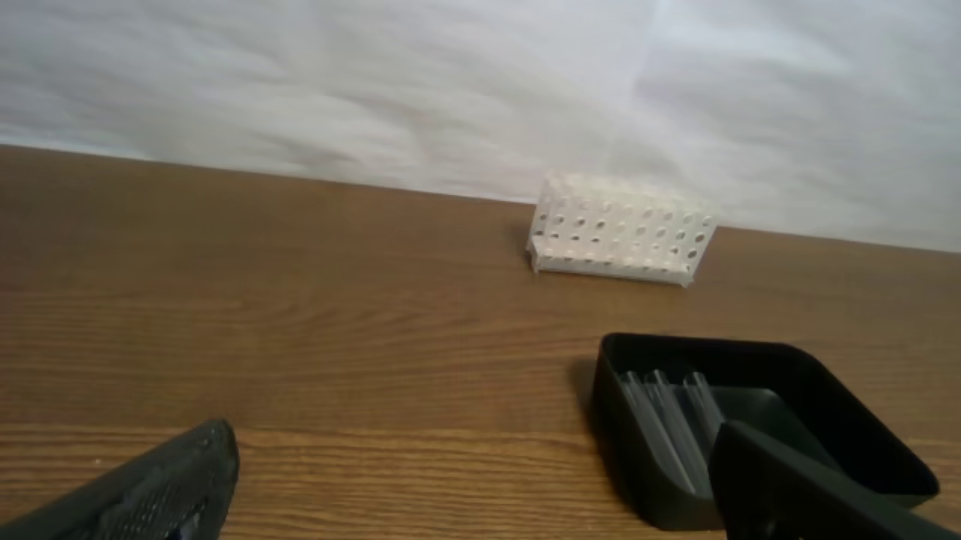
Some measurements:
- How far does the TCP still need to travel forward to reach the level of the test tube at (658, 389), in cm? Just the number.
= 22.3
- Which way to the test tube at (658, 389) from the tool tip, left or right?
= right
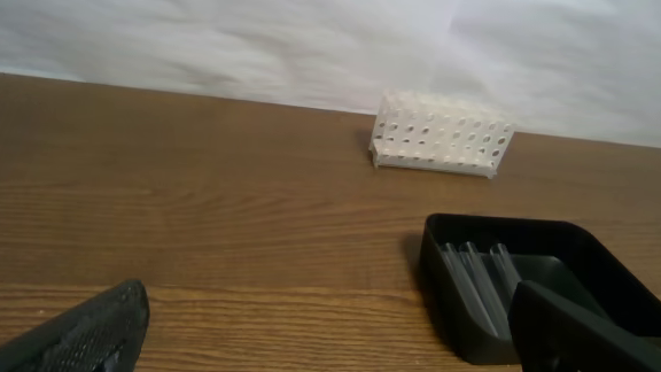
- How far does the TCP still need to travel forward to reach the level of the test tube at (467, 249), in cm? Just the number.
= 22.8
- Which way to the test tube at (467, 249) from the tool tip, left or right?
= right
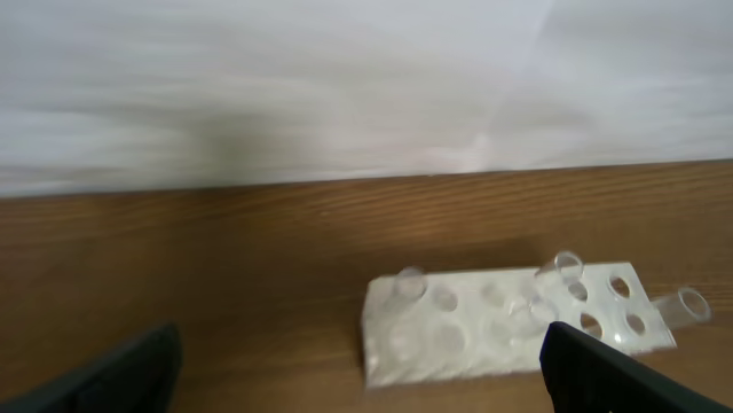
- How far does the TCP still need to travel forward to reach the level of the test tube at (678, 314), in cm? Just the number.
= 18.1
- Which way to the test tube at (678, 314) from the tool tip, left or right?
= right
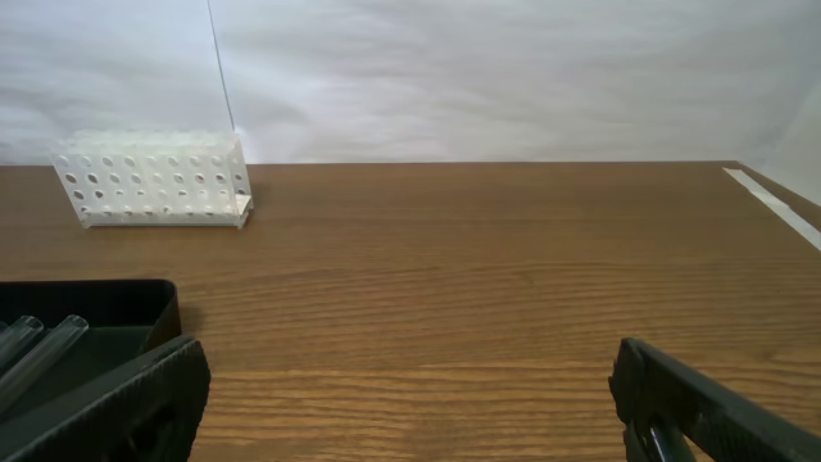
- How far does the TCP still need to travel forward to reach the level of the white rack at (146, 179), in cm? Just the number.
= 30.0
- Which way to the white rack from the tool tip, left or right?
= left
